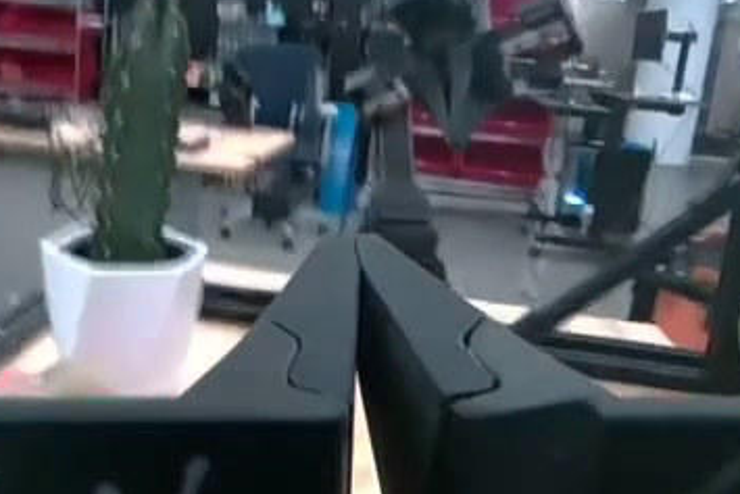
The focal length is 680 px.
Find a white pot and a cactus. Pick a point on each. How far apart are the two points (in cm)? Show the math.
White pot: at (124, 305), depth: about 56.2 cm
Cactus: at (151, 51), depth: about 54.9 cm
Difference across the image: about 21.1 cm
Depth difference = 56.2 - 54.9 = 1.3 cm
Straight-line distance = sqrt(difference across the image^2 + depth difference^2) = sqrt(21.1^2 + 1.3^2) = 21.1 cm
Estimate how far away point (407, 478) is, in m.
0.07
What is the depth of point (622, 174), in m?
4.44
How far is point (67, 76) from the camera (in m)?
5.70
